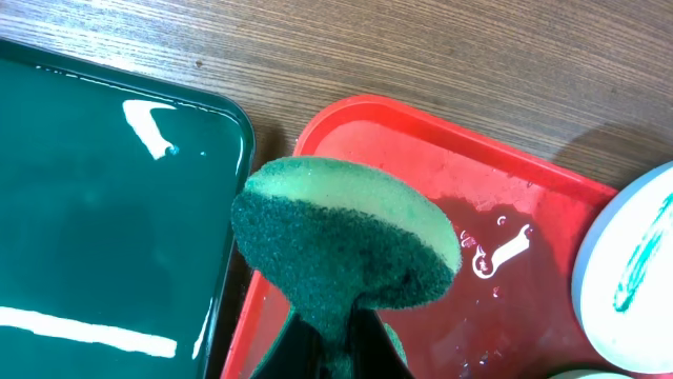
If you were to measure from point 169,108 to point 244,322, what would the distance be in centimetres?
14.1

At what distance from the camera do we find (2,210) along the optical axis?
198mm

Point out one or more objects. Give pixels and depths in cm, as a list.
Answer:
- green sponge (347, 237): 7.3 cm

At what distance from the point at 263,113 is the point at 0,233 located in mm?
170

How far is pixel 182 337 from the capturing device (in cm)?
22.6

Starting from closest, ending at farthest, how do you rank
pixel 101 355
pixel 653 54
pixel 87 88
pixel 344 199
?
pixel 344 199
pixel 87 88
pixel 101 355
pixel 653 54

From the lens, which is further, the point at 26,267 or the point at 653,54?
the point at 653,54

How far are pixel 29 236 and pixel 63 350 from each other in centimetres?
7.6

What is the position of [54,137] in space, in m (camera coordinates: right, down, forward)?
(-0.165, -0.032, 0.197)

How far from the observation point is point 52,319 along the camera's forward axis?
0.211 m

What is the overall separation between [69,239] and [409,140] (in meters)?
0.223

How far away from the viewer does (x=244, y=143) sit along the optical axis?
0.215 m

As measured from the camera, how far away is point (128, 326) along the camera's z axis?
0.219m

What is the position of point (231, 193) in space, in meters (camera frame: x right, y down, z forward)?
(-0.068, 0.001, 0.218)

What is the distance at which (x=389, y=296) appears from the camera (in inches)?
3.15

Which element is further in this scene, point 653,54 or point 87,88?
point 653,54

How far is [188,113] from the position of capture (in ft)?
0.679

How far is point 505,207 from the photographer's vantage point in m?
0.252
